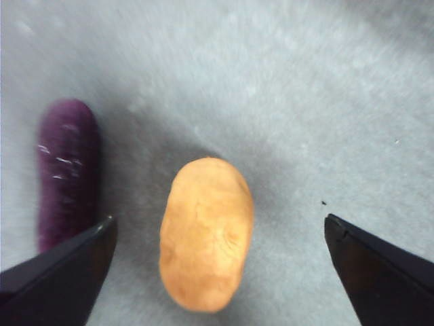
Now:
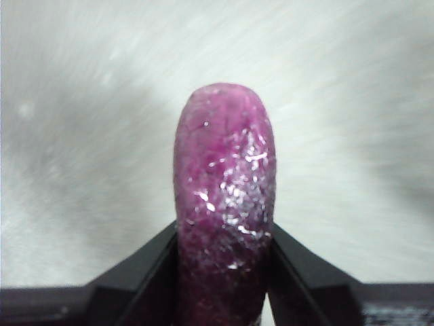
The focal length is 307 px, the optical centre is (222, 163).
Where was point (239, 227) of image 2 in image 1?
moved
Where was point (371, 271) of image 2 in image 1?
[359, 199]
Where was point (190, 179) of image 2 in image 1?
moved
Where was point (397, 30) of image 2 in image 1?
out of view
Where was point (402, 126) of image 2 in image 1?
[387, 14]
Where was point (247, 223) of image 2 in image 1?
moved
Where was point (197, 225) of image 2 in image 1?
moved
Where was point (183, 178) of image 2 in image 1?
moved
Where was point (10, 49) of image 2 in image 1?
out of view
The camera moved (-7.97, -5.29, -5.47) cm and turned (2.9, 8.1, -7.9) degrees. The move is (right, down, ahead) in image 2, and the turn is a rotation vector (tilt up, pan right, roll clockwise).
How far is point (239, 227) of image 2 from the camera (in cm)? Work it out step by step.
Match in image 1: it moved, so can't triangulate
Depth ~ 9.0 cm
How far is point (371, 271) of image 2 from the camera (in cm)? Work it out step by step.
Match in image 1: (359, 199)
Lens distortion: small
Without the rotation = (359, 199) rotated by (-2.9, -8.1, 7.9) degrees = (304, 228)
Disparity in x = 304 - 371 = -67 px
Pixels from centre = 304 - 222 = 82 px
Depth = (focal length * move right - pixels from centre * move ahead) / disparity = (307 * (-7.97) - 82 * (-5.47)) / (-67) = (-2446.79 - (-448.54)) / (-67) = -1998.25 / (-67) = 29.8 cm
